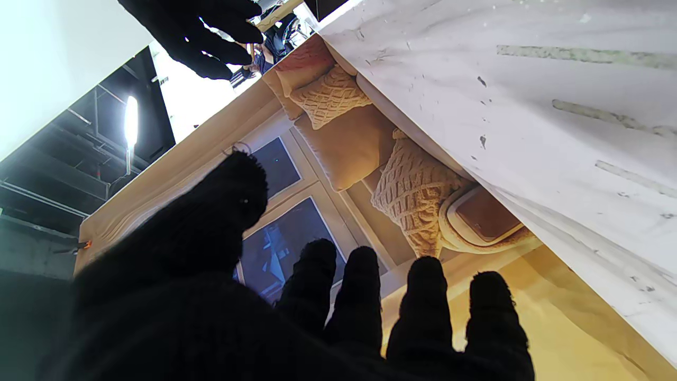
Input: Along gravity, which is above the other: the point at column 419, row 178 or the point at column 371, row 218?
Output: It's the point at column 371, row 218.
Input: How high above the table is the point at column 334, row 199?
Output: Its height is 21.3 centimeters.
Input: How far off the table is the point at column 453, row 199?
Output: It's 2.4 centimeters up.
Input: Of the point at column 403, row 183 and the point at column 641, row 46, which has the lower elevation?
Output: It's the point at column 641, row 46.
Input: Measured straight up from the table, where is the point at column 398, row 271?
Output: Its height is 18.5 centimeters.
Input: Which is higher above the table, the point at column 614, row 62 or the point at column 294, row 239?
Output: It's the point at column 294, row 239.
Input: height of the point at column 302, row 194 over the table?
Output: Its height is 27.1 centimeters.
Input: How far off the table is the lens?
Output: It's 16.4 centimeters up.
